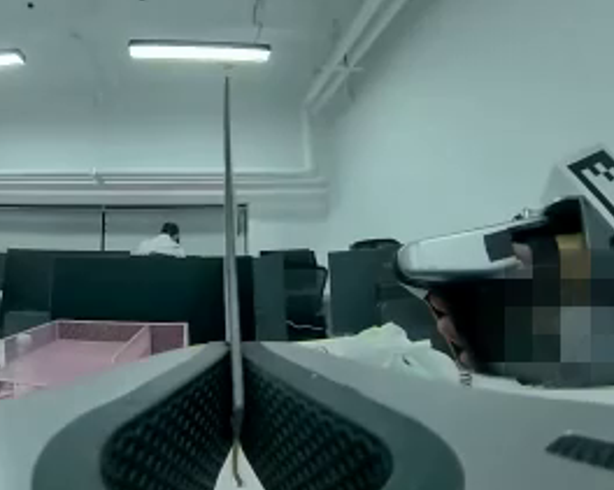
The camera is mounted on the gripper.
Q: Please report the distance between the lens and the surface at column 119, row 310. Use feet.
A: 2.6 ft
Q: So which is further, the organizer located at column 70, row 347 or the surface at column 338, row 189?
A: The surface at column 338, row 189
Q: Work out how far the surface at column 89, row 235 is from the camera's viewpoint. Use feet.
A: 11.4 ft
